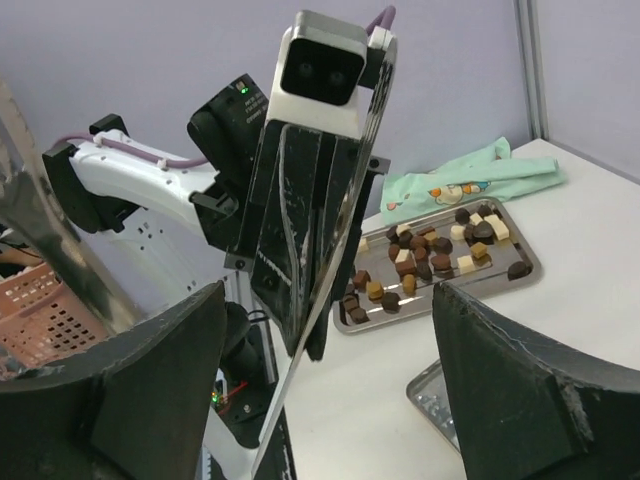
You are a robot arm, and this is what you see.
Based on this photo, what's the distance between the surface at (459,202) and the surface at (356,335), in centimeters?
approx 35.4 cm
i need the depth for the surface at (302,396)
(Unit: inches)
25.9 in or so.
